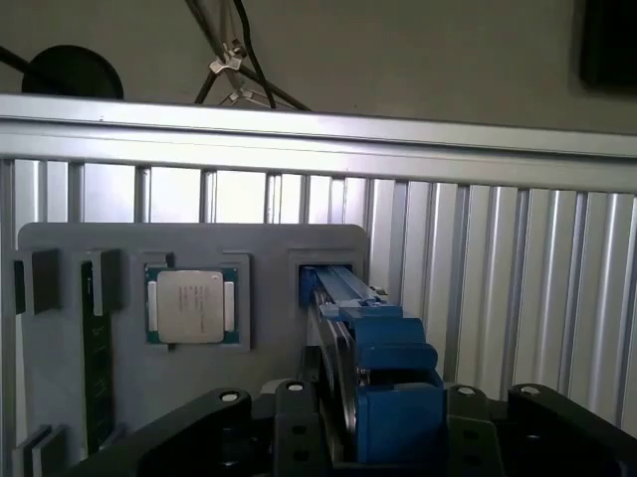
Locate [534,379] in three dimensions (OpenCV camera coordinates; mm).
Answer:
(145, 93, 260)

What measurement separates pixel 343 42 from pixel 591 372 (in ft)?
3.31

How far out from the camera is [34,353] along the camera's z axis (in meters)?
0.23

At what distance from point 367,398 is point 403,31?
3.803ft

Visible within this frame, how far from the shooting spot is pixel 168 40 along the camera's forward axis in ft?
3.38

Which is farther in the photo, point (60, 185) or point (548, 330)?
point (548, 330)

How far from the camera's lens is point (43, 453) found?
0.22 meters

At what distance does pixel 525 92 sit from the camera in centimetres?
109.2

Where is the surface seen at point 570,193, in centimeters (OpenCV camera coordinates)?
(16.4, -3.1, 25.4)

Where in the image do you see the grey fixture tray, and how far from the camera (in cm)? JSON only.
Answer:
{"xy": [119, 249], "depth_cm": 22.9}

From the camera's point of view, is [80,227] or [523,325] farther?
[523,325]

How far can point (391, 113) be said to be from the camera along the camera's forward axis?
107.2cm

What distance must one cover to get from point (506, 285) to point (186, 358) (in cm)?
20.9

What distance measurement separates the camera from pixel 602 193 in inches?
10.04

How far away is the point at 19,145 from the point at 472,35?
1153 mm

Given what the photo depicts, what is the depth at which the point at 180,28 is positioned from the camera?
103.1 cm

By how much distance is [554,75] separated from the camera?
3.590 feet

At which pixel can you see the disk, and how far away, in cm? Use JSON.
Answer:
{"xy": [382, 368], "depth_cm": 10.2}

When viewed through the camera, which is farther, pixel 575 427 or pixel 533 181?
pixel 533 181

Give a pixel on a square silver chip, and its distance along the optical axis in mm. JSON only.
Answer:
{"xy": [191, 305], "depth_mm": 223}
